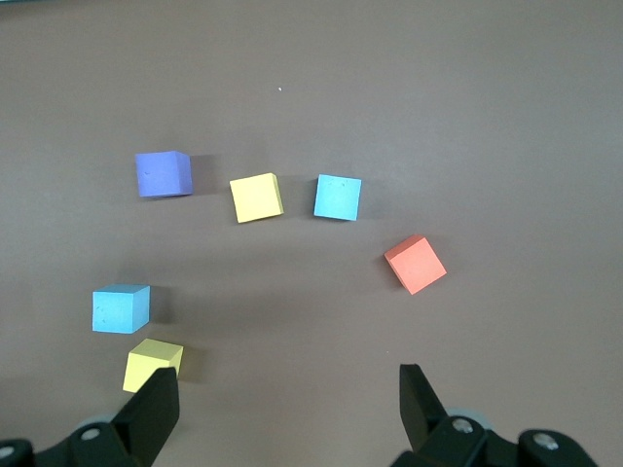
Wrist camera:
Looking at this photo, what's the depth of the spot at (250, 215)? 53.6 cm
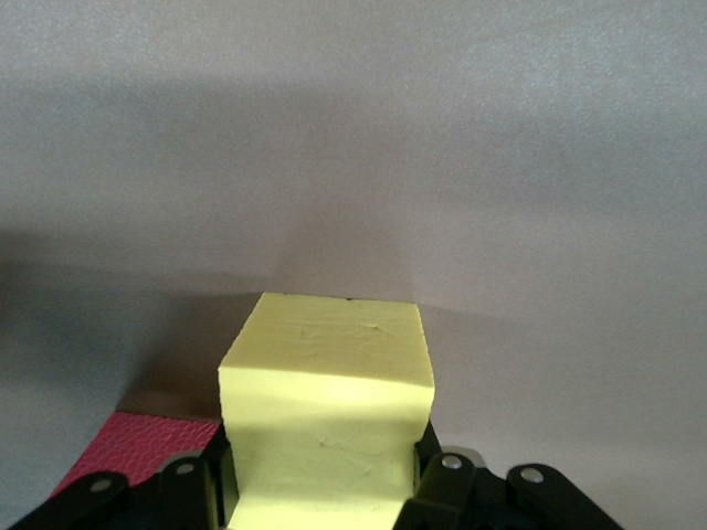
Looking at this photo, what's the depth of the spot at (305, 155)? 15.2 cm
